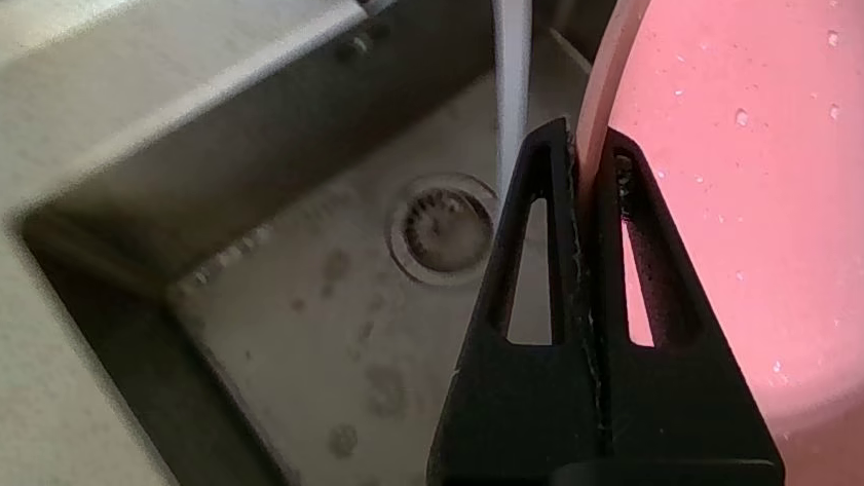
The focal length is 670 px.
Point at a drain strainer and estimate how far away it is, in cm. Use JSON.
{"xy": [439, 233], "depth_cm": 64.9}
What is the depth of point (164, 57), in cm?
45.2
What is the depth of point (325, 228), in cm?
63.9
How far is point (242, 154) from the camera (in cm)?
52.0
